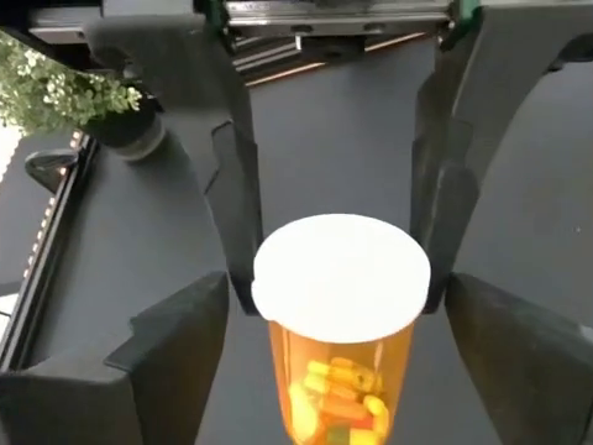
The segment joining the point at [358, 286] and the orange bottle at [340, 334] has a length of 1.4 centimetres.
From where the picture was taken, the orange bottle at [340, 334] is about 8.6 centimetres away.
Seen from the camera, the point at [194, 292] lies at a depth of 9.3 centimetres.
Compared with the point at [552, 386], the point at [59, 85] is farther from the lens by 26.7 centimetres.
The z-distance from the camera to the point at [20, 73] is 32.2 centimetres.
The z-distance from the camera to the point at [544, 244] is 28.2 centimetres.
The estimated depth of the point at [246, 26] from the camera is 10.7 centimetres.
